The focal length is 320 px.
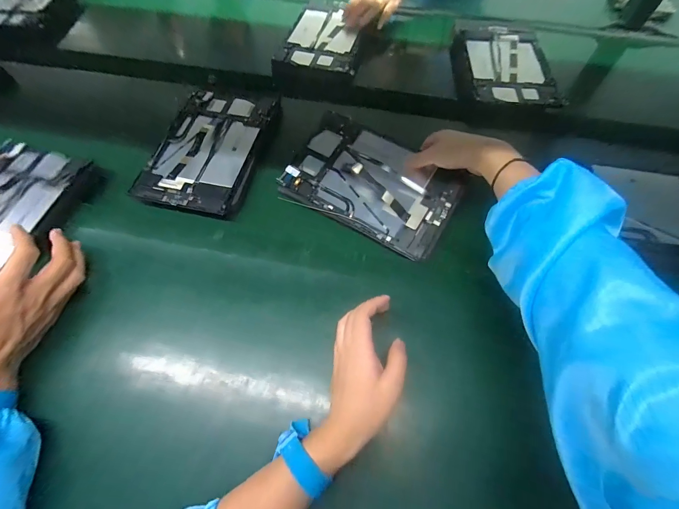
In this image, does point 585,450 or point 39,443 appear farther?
point 39,443

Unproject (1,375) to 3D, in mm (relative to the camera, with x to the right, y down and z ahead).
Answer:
(-355, 127, 334)

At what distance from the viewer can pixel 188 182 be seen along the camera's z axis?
0.471 m

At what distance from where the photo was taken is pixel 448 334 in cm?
37.6

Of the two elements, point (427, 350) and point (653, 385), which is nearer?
point (653, 385)

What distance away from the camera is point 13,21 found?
2.207ft

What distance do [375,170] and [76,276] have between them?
415mm

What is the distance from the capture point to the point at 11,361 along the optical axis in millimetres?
340

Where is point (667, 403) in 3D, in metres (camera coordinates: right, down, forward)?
(0.184, 0.084, 0.178)

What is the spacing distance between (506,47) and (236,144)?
561 millimetres

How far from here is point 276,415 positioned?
0.346 m

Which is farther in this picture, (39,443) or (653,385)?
(39,443)

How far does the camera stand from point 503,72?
23.36 inches

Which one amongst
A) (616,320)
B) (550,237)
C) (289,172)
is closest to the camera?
(616,320)

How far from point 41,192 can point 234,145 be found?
0.278 metres

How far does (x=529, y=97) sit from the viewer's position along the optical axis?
1.828 ft

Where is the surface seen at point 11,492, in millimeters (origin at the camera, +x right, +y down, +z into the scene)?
(-290, 211, 281)

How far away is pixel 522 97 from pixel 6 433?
0.815m

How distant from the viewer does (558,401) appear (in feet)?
0.799

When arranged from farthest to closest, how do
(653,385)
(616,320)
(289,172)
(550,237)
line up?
(289,172), (550,237), (616,320), (653,385)

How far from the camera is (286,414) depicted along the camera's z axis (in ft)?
1.137

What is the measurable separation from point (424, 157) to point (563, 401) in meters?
0.326

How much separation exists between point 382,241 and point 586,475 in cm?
29.6
